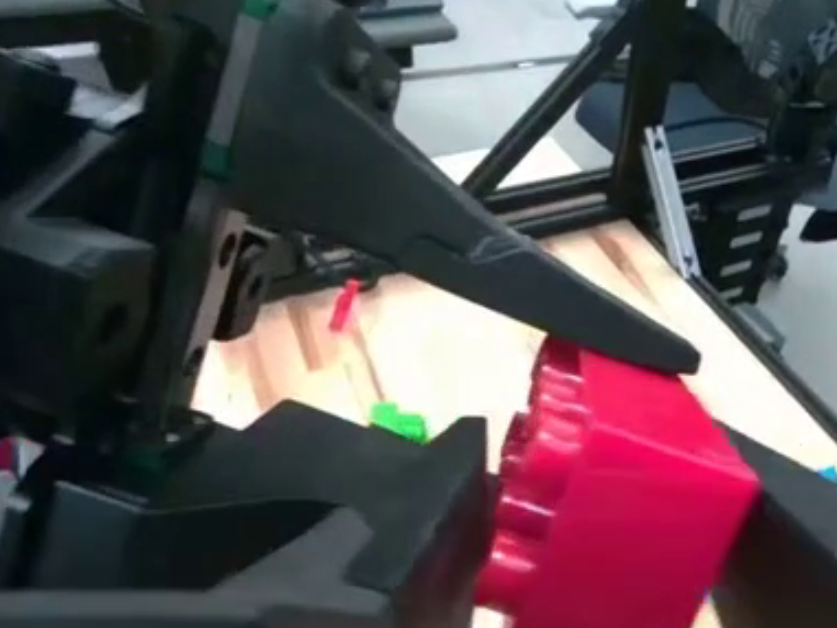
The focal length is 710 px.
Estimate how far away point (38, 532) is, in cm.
10.5
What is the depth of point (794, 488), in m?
0.079
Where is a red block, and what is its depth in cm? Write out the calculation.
Pixel: (629, 481)
Edges: (501, 493), (718, 570)
Size in the image = √((718 - 501)² + (570 - 493)²) = 230 px
Physical size ≈ 2.6 cm
Depth = focal length × physical size / size in the image = 710 × 2.6 / 230 = 8.0 cm
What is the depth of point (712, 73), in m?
1.620
